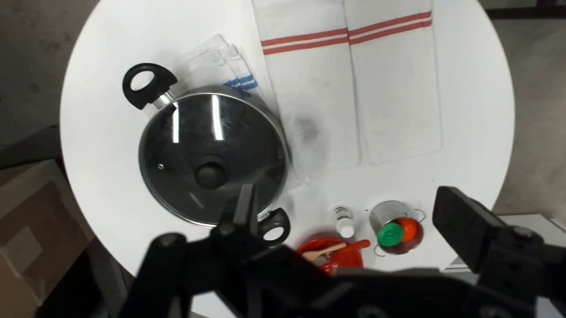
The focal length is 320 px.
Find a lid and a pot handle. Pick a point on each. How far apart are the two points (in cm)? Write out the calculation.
Lid: at (186, 141), depth ≈ 51.6 cm
Pot handle: at (164, 82), depth ≈ 49.0 cm
Gap across the image ≈ 9.2 cm
Depth gap = 51.6 − 49.0 = 2.6 cm
Straight-line distance = √(gap across the image² + depth gap²) = √(9.2² + 2.6²) = 9.6 cm
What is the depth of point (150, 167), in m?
0.54
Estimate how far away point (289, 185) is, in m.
0.67
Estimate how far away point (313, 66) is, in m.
0.58
